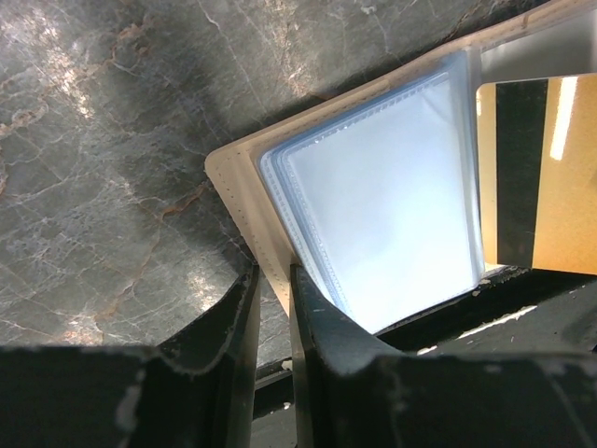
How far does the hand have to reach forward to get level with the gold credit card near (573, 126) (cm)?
1.7 cm forward.
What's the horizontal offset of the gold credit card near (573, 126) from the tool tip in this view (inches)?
Approximately 3.5 in to the right.
